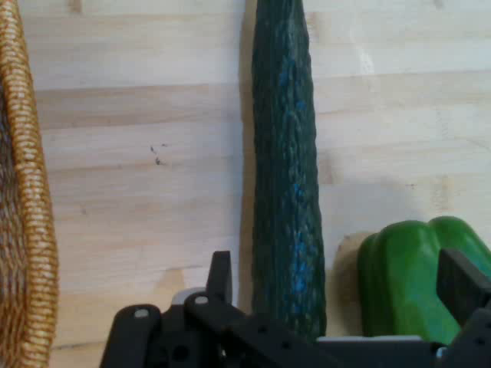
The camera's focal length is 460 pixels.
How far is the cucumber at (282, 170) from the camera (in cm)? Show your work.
Actual span ≈ 3.4 cm
Opposite edges: (256, 170), (317, 170)
Span in pixels = 317 - 256 = 61 px
Depth = focal length · actual span / span in pixels = 460 · 3.4 / 61 = 25.6 cm
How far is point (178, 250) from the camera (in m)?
0.263
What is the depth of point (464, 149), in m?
0.312
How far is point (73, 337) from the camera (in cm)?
24.2
